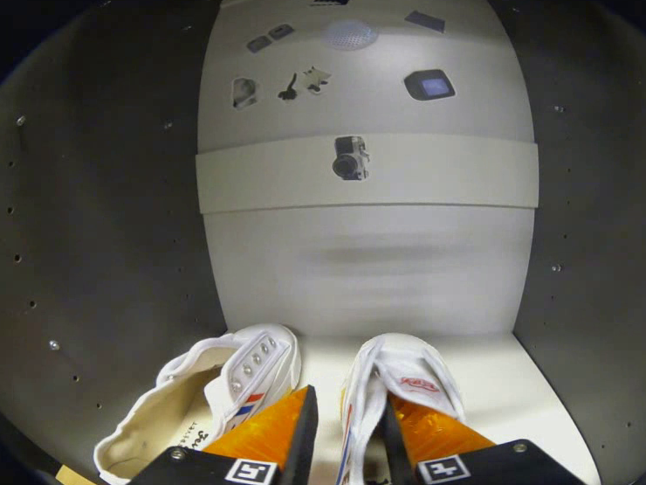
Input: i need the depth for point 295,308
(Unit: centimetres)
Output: 30
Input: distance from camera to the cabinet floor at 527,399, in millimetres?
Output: 145
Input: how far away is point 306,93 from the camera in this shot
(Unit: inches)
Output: 10
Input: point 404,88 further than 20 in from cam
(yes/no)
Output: No.
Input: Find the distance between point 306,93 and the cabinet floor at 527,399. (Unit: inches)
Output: 14
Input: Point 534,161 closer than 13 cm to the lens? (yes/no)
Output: No.
